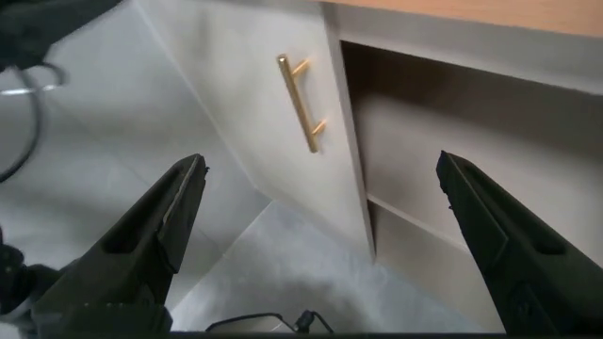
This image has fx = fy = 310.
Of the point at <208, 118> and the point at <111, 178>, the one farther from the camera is the point at <208, 118>.
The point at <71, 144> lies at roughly 57.7 cm from the camera.
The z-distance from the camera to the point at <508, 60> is 20.5 cm.
